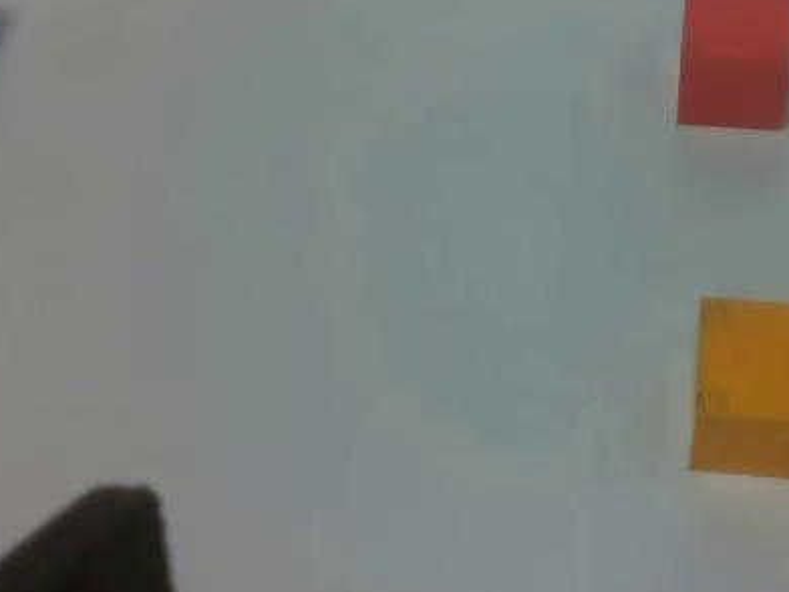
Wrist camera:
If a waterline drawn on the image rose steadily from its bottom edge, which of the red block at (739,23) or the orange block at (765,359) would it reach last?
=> The red block
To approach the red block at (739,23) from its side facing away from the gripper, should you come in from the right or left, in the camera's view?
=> Right
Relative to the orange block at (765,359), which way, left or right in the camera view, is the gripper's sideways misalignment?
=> Left
